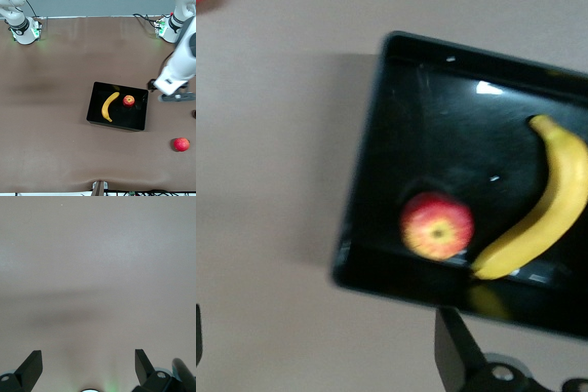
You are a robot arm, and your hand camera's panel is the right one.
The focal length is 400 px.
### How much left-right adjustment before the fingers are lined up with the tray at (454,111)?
It's 0.133 metres to the right.

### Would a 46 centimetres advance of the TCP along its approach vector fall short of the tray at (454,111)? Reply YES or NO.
NO.

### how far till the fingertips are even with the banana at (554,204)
I'd say 0.255 metres.

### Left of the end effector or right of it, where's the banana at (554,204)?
From what I can see, right.

